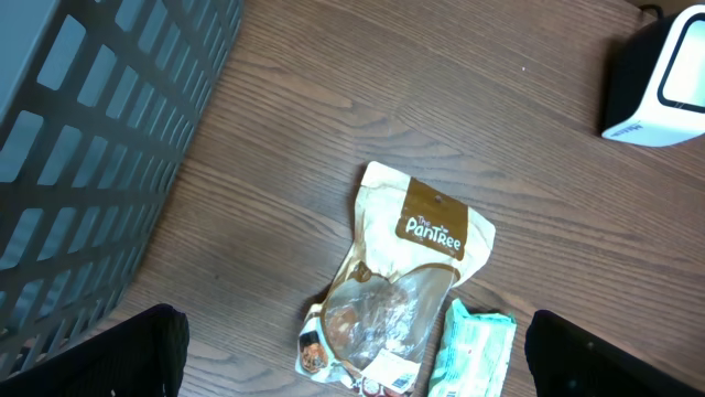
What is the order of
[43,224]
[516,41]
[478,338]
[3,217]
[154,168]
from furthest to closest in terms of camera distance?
[516,41] → [478,338] → [154,168] → [43,224] → [3,217]

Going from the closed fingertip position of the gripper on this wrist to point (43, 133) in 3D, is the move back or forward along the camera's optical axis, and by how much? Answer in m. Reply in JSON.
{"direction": "forward", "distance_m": 0.042}

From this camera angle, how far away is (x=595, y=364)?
70 millimetres

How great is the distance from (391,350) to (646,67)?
381 millimetres

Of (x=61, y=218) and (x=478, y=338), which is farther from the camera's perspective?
(x=478, y=338)

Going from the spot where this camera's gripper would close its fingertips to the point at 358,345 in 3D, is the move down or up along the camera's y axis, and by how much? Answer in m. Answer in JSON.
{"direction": "down", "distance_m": 0.100}

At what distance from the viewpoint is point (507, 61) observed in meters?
0.403

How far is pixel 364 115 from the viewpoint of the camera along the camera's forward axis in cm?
37.8

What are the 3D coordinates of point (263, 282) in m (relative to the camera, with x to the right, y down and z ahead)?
(-0.091, 0.083, 0.358)

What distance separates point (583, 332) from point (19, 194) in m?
0.193

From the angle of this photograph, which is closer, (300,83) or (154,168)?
(154,168)

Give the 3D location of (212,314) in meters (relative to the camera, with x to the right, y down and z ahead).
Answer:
(-0.141, 0.113, 0.351)

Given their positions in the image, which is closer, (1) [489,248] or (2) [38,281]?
(2) [38,281]

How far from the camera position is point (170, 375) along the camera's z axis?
3.61 inches

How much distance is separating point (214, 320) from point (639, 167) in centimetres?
50.7

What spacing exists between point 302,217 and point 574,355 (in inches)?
12.07

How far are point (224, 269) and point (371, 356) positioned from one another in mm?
165

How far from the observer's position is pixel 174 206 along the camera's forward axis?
34.9 centimetres

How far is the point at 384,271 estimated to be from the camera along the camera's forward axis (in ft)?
1.127

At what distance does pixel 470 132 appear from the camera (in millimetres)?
394

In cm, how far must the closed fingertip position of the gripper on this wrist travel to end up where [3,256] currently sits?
14.9

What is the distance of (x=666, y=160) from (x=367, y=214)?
0.379m

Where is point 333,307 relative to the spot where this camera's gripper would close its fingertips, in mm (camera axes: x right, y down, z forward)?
(-19, 67, 241)

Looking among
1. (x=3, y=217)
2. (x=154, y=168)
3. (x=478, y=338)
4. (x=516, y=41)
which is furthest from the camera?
(x=516, y=41)

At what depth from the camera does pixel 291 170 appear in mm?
366

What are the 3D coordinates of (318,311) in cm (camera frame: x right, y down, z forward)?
(-3.4, 10.6, 34.0)

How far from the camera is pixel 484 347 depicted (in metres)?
0.356
